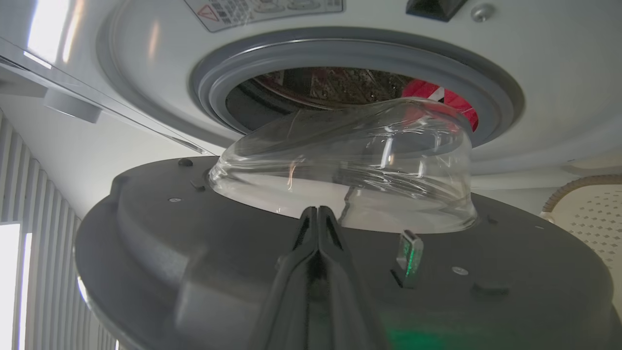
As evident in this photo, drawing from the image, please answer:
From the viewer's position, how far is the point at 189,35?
13.1 cm

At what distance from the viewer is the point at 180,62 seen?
0.527ft

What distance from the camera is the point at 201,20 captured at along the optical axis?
11.8cm

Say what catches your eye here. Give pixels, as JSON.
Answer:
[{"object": "white front-loading washing machine", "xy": [534, 73]}, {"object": "bright window", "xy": [9, 282]}]

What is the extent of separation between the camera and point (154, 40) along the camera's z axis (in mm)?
139
